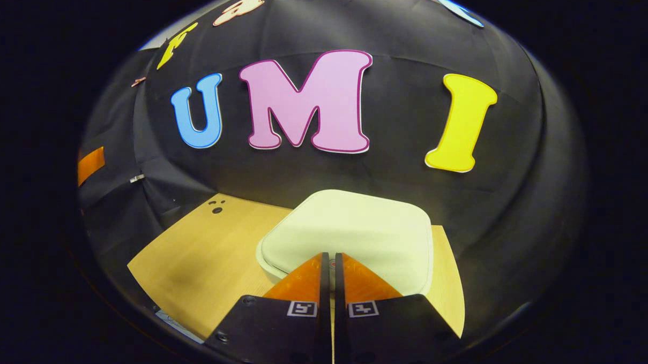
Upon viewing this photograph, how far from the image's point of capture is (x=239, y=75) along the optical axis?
0.360 meters

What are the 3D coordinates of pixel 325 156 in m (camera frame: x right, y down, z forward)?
(0.003, -0.082, 0.475)

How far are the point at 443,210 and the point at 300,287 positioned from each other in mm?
571

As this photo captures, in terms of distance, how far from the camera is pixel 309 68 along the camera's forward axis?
326mm

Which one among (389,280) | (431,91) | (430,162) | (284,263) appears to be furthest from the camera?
(430,162)

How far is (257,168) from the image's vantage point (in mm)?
584

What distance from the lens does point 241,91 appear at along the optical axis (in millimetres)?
395

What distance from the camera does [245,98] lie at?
1.341 ft

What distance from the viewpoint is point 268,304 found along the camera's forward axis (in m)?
0.062

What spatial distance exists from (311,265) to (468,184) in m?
0.518

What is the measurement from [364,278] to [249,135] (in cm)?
53.0

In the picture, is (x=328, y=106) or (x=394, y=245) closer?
(x=394, y=245)

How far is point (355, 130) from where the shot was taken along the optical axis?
400 mm

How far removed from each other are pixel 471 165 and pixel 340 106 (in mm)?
400

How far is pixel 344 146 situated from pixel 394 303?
0.414 metres

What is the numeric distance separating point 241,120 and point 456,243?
991 millimetres

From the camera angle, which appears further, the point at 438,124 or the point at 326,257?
the point at 438,124

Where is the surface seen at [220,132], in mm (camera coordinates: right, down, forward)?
(-365, -195, 497)

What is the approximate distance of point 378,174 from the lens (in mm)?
468

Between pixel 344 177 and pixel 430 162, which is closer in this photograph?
pixel 430 162

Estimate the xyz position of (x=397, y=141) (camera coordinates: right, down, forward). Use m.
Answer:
(0.180, -0.116, 0.387)

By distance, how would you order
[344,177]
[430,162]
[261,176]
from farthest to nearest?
[261,176]
[344,177]
[430,162]

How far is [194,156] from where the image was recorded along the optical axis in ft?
2.061
